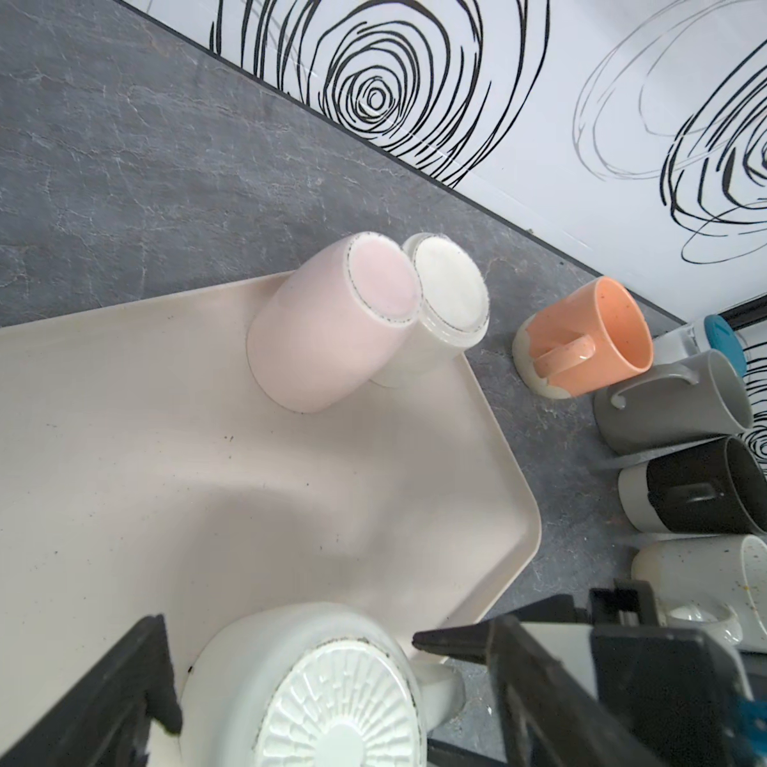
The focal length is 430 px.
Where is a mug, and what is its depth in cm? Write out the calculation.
Position in the image: (581, 344)
Edges: (559, 301), (601, 386)
Span in pixels = √((601 - 559)² + (386 - 301)²) = 95 px
True span ≈ 8.2 cm
Depth = focal length · true span / span in pixels = 430 · 8.2 / 95 = 37.1 cm
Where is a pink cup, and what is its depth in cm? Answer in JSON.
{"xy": [330, 328], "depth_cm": 22.7}
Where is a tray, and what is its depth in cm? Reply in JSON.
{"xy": [91, 483], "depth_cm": 22.2}
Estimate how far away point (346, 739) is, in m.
0.160
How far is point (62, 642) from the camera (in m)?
0.196
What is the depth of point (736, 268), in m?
0.670
